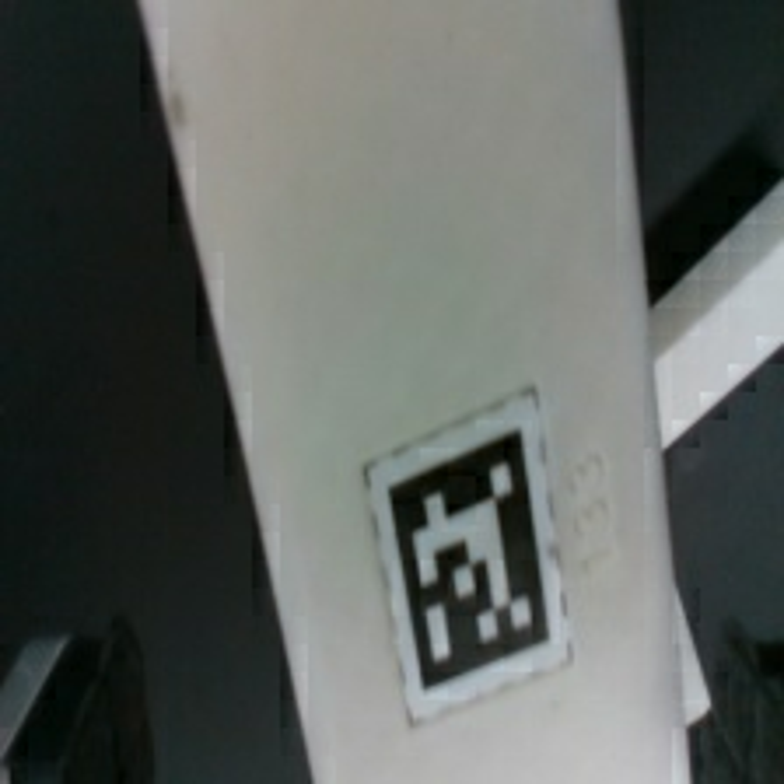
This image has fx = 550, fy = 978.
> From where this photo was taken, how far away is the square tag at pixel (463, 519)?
roughly 8.3 centimeters
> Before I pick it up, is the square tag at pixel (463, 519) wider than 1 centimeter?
yes
